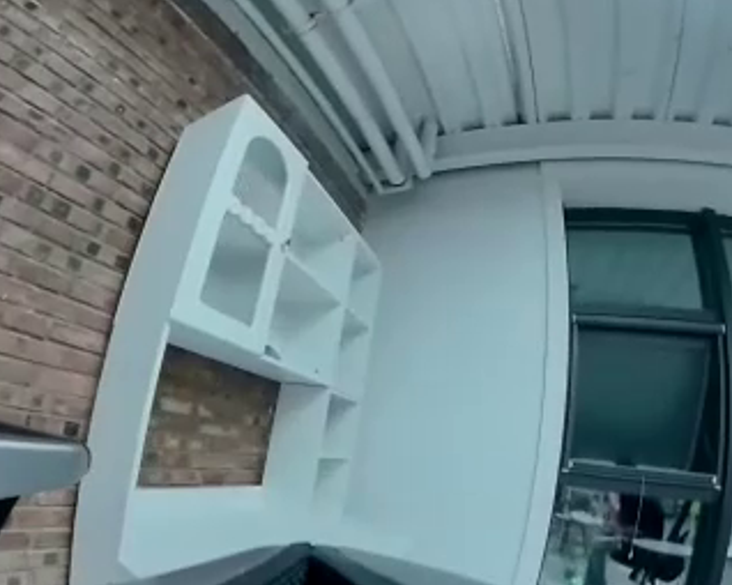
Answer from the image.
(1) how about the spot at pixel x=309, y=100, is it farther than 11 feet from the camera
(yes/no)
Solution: no
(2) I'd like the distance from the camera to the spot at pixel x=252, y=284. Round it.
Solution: About 3 feet.
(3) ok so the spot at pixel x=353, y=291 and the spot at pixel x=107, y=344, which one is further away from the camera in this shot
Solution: the spot at pixel x=353, y=291
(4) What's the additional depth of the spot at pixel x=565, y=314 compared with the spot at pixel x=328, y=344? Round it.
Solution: It's 1 foot deeper.
